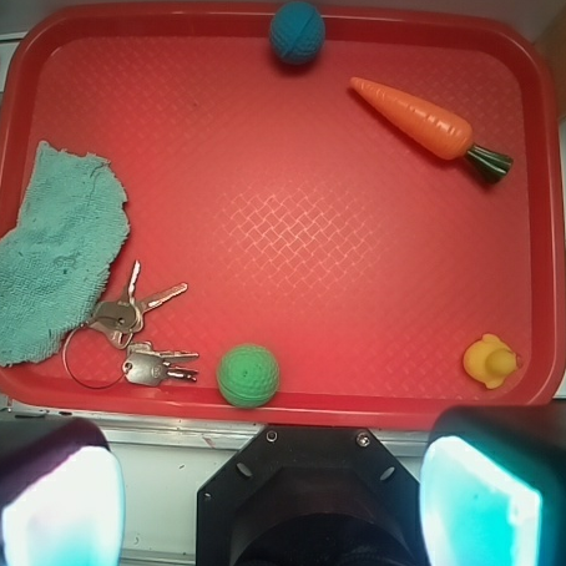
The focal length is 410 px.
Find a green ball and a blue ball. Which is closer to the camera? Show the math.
Green ball: at (248, 374), depth ≈ 26.9 cm
Blue ball: at (297, 33), depth ≈ 29.8 cm
Depths: 26.9 < 29.8
Closer: green ball
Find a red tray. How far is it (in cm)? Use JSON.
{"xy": [276, 230], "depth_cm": 30.6}
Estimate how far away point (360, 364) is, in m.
0.30
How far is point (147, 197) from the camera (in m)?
0.31
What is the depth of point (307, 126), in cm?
31.2
